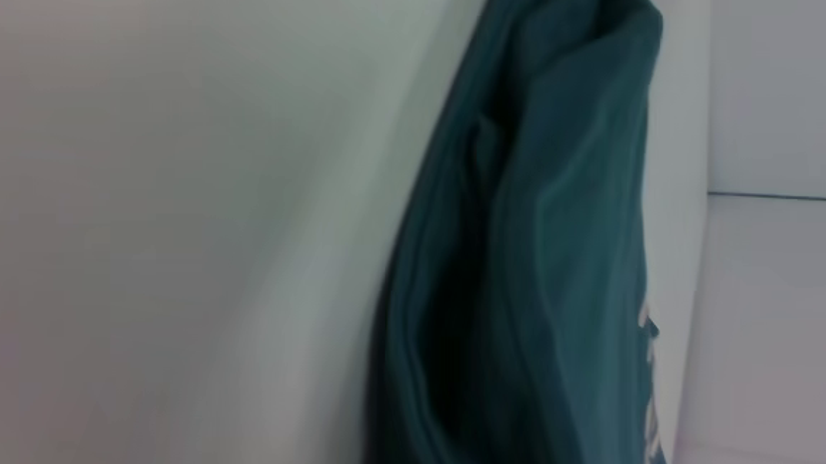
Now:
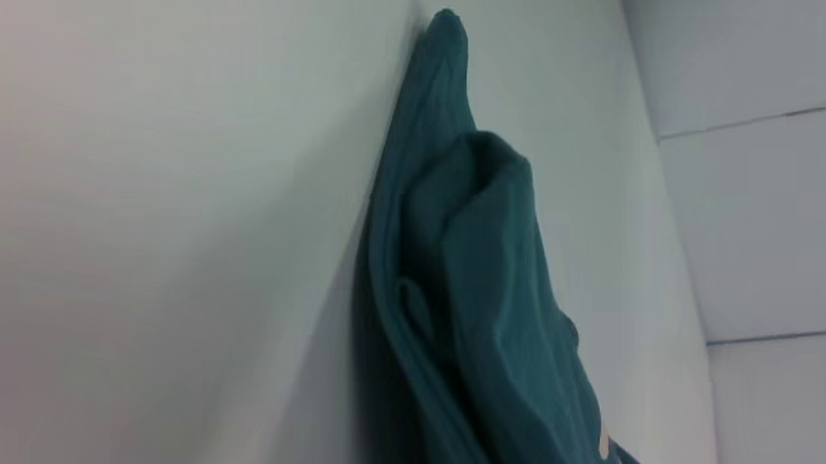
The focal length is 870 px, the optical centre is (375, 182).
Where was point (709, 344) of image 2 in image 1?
[710, 193]
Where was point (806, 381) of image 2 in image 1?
[808, 245]
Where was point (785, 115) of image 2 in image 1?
out of view
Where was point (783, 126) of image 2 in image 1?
out of view
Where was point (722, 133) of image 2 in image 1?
out of view
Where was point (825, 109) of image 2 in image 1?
out of view
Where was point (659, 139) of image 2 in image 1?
out of view
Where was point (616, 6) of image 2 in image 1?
out of view
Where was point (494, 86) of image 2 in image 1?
out of view
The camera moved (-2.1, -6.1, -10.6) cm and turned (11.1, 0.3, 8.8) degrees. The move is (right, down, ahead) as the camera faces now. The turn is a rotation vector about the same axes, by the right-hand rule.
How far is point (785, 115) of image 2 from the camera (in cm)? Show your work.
Same point in image 1: out of view, so can't triangulate
Estimated depth ≈ 102.6 cm
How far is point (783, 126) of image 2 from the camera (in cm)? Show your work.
Same point in image 1: out of view, so can't triangulate
Estimated depth ≈ 103.5 cm
